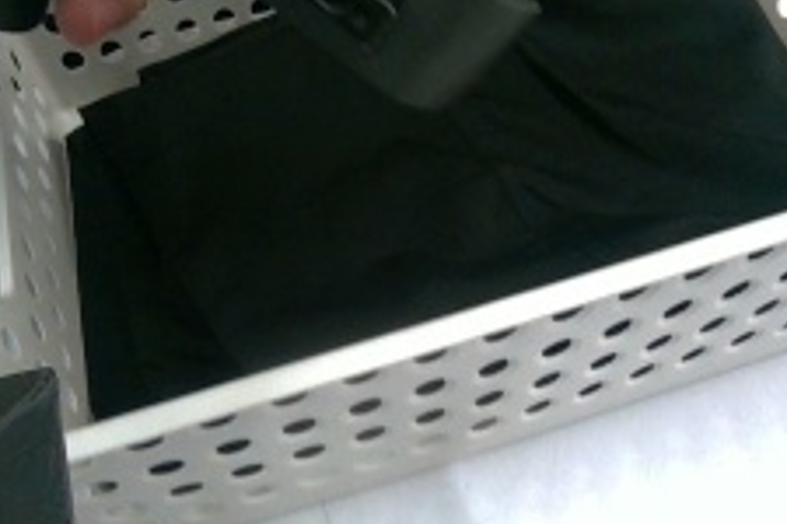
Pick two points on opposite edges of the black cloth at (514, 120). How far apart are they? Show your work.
True size ≈ 24.8 cm
Opposite edges: (80, 251), (777, 41)
Size in the image = √((777 − 80)² + (251 − 41)²) = 728 px
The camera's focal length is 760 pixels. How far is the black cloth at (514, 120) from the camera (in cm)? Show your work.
Depth = focal length × true size ÷ size in the image = 760 × 24.8 ÷ 728 = 25.9 cm
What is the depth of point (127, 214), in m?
0.259
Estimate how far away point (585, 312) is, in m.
0.154
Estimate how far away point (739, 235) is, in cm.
14.5
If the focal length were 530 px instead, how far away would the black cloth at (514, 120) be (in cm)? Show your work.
Depth = focal length × true size ÷ size in the image = 530 × 24.8 ÷ 728 = 18.1 cm
